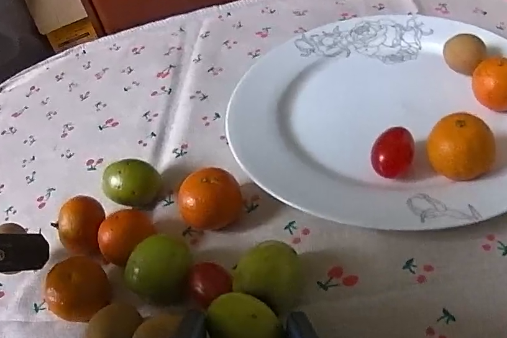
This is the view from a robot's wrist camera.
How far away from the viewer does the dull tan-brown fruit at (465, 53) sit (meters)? ~0.249 meters
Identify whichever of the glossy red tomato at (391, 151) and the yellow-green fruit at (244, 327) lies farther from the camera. The glossy red tomato
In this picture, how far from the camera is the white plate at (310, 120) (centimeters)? ~26.8 centimeters
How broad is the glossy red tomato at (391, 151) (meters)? ~0.021 meters
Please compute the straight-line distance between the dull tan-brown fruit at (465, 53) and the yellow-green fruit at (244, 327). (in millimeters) ~221 millimeters
